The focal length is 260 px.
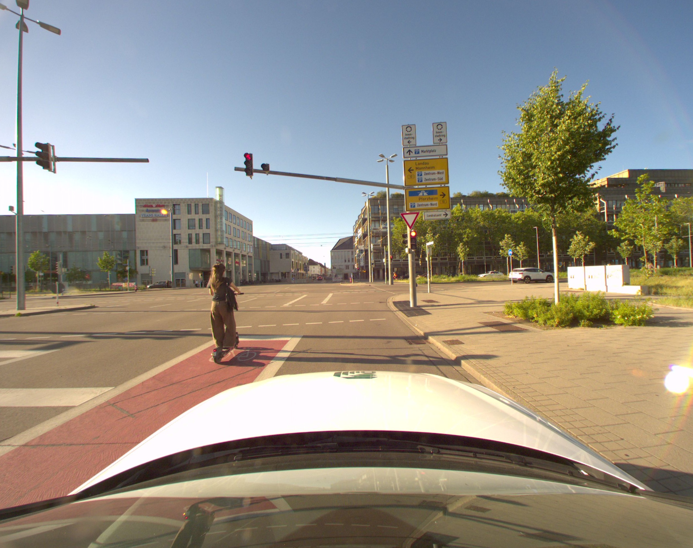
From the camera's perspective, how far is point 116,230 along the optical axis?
2366 inches

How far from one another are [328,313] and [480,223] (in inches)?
2518

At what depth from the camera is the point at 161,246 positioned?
60.6 metres

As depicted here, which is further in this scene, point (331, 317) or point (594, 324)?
point (331, 317)

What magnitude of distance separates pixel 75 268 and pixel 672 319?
8354 cm

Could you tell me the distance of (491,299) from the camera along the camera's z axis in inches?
492

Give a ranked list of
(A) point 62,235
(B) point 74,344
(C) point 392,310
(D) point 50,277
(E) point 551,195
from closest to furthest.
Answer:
1. (B) point 74,344
2. (E) point 551,195
3. (C) point 392,310
4. (D) point 50,277
5. (A) point 62,235

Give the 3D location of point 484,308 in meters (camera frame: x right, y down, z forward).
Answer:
(4.87, 1.30, 9.45)

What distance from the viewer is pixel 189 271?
202 feet

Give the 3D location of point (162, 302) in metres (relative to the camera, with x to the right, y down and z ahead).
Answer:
(-11.97, 1.86, 16.39)

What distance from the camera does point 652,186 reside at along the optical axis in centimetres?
1728

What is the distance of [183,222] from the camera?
61169mm

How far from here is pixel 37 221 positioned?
193 feet

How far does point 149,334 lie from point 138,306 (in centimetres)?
951

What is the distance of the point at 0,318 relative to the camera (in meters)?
10.4

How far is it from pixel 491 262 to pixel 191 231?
7518cm

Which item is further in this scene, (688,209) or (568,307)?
(688,209)

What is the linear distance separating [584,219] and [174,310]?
268 ft

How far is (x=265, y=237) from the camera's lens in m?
33.6

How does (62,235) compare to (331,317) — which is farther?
(62,235)

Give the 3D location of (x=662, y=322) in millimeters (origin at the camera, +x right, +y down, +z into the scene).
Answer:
(7119, 1122, 5934)

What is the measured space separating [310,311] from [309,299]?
513 centimetres

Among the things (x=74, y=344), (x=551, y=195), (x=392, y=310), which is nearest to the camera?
(x=74, y=344)
